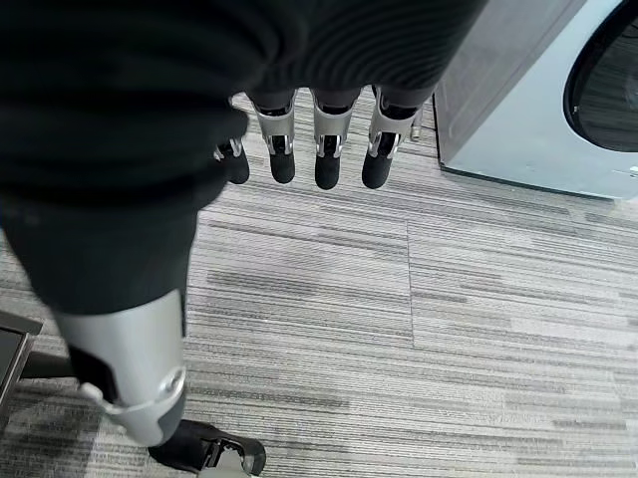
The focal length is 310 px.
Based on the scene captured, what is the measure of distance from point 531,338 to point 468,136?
0.476 m

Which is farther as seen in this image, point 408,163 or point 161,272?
point 408,163

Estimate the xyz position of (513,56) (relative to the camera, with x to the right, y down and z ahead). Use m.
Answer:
(0.423, -0.397, 0.621)

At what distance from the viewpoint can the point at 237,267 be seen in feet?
2.122

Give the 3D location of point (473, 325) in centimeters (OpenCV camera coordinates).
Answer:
(36.7, 15.2, 67.4)

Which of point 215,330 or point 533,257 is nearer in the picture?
point 215,330

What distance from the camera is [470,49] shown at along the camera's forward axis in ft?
2.549

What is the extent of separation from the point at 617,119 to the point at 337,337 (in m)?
0.712

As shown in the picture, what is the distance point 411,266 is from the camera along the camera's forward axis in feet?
2.312

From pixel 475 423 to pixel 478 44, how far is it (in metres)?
0.840

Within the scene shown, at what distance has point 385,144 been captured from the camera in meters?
0.140

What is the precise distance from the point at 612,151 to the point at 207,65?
38.90 inches

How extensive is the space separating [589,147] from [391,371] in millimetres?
675

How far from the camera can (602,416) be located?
0.639 meters

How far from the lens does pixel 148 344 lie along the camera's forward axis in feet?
0.258

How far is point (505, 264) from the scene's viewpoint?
746 millimetres

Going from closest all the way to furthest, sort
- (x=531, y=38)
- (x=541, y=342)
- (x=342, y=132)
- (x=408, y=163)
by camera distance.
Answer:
1. (x=342, y=132)
2. (x=531, y=38)
3. (x=541, y=342)
4. (x=408, y=163)

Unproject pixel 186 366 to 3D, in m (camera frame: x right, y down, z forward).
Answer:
(-0.205, 0.200, 0.559)

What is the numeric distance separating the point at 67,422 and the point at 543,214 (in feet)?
3.703

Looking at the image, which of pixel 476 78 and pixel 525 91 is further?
pixel 476 78

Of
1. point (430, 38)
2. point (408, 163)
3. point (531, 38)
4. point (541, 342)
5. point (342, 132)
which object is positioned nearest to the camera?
point (430, 38)

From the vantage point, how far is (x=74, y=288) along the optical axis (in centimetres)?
6.0

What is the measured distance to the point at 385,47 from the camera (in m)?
0.067
